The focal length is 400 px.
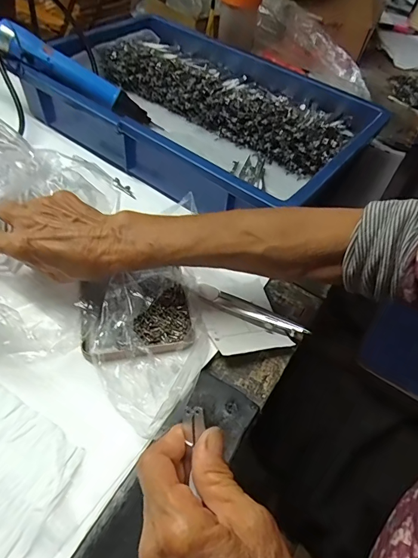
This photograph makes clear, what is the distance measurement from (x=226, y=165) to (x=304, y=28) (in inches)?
12.84

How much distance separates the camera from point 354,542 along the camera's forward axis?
1.066 ft

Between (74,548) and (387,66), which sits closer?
(74,548)

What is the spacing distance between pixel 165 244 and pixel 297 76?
416mm

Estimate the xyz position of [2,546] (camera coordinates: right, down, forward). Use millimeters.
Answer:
(-125, 162, 241)

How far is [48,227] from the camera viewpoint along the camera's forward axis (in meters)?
0.314

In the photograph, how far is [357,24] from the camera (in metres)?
0.787

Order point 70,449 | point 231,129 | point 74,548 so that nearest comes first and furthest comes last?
point 74,548
point 70,449
point 231,129

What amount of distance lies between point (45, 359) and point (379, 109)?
517 millimetres

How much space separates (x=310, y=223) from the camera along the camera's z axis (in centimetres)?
30.9

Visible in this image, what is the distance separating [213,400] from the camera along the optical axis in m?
0.314

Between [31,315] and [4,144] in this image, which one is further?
[4,144]

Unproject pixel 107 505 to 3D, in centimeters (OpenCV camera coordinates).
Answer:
(-6.6, 14.7, 25.8)

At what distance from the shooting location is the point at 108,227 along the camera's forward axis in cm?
31.7

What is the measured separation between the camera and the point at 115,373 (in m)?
0.315

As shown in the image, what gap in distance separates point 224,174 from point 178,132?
22.0 cm

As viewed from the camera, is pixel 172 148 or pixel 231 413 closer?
pixel 231 413

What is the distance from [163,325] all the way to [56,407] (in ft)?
0.359

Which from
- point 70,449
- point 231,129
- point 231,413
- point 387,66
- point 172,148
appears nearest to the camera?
point 70,449

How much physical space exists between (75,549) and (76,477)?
4.2 centimetres

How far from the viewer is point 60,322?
1.133 feet

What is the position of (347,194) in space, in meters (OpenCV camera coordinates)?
(0.234, -0.143, 0.674)

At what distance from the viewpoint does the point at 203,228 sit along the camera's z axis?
0.310m
